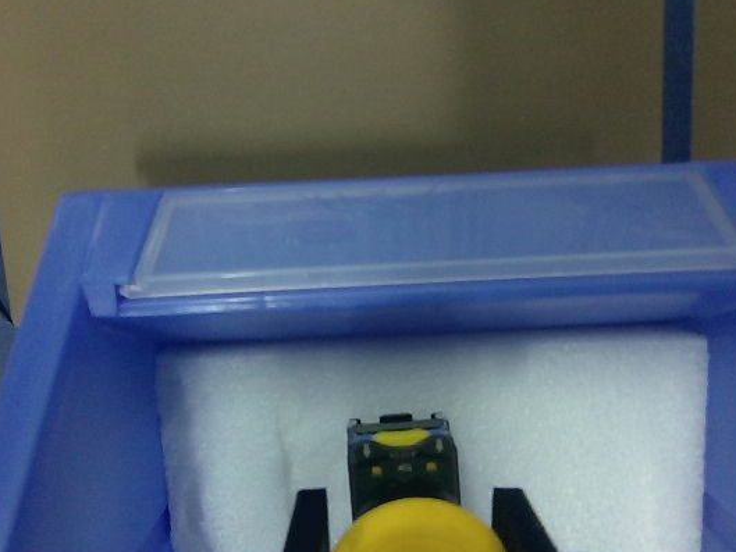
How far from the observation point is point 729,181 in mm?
172

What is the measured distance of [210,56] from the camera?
0.215 metres

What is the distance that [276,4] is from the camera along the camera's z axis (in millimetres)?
214

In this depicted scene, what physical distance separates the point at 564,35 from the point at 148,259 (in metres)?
0.152

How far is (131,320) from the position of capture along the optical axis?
162 mm

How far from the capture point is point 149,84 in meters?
0.216

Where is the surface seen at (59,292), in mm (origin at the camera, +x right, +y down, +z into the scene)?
(-74, 4, 154)

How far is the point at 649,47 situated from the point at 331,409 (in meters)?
0.158

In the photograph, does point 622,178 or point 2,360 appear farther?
point 2,360

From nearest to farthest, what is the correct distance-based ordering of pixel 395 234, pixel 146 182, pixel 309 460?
1. pixel 395 234
2. pixel 309 460
3. pixel 146 182

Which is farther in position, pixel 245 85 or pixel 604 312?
pixel 245 85

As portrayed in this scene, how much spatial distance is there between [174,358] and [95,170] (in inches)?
2.88

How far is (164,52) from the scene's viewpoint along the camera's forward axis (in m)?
0.215

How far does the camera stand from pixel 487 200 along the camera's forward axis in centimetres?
17.0

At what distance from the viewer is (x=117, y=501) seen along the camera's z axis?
6.65 inches

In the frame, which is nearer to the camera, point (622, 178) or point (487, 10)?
point (622, 178)

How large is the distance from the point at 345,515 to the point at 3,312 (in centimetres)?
13.8

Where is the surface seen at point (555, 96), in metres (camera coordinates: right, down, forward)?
(0.063, -0.060, 0.219)

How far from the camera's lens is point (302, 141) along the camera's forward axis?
0.219 meters

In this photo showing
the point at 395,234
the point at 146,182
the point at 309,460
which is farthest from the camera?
the point at 146,182

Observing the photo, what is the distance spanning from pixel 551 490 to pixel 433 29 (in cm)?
15.3

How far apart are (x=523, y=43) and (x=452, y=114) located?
0.106 ft

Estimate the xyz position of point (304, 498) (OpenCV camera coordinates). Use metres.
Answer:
(-0.015, 0.053, 0.151)
